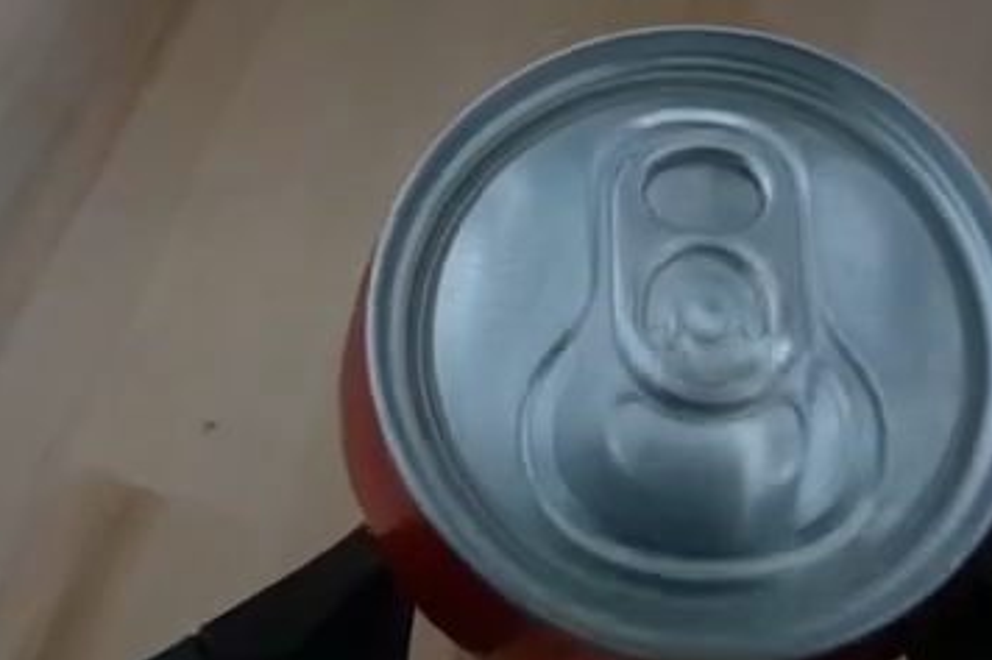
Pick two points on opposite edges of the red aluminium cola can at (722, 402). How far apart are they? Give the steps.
True span ≈ 5.7 cm
Edge pixels: (417, 172), (952, 576)
Span in pixels = √((952 - 417)² + (576 - 172)²) = 670 px
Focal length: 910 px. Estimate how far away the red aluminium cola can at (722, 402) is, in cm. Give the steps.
Distance from the camera = focal length × true span / span in pixels = 910 × 5.7 / 670 = 7.7 cm
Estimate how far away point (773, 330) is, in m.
0.077
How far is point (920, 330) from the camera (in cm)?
7.9
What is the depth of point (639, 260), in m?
0.078
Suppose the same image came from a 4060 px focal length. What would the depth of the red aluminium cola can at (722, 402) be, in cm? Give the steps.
Distance from the camera = focal length × true span / span in pixels = 4060 × 5.7 / 670 = 34.5 cm
